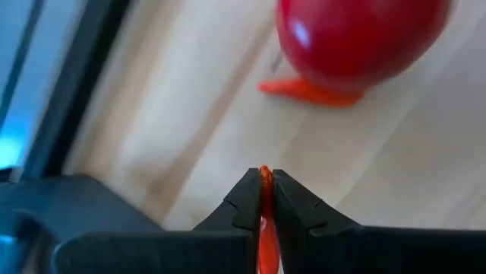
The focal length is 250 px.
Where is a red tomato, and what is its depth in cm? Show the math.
Pixel: (353, 41)
Edges: (281, 44), (431, 44)
Span in the image = 431 - 281 = 150 px
True span: about 5.7 cm
Depth = focal length * true span / span in the image = 250 * 5.7 / 150 = 9.5 cm
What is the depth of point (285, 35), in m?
0.103
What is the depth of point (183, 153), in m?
0.169
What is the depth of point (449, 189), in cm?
12.8
